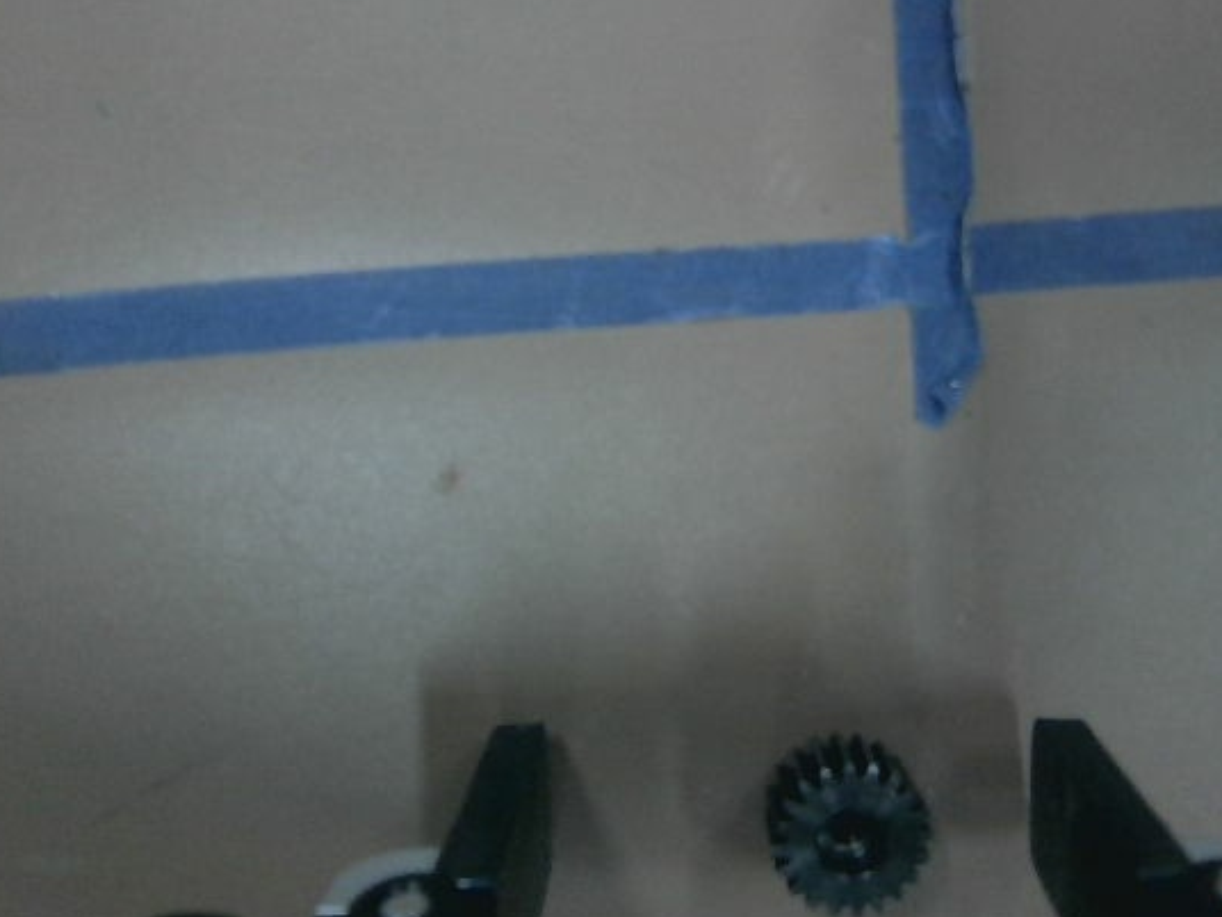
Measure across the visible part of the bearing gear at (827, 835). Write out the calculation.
Actual size ≈ 2.2 cm
Edges: (777, 867), (912, 782)
Size in the image = √((912 - 777)² + (867 - 782)²) = 160 px
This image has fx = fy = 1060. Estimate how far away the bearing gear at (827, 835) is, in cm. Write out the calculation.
Depth = focal length · actual size / size in the image = 1060 · 2.2 / 160 = 14.6 cm
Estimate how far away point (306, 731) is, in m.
0.149
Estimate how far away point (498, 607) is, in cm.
14.9
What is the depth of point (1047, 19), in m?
0.148
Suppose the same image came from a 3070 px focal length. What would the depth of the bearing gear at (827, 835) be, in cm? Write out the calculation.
Depth = focal length · actual size / size in the image = 3070 · 2.2 / 160 = 42.2 cm
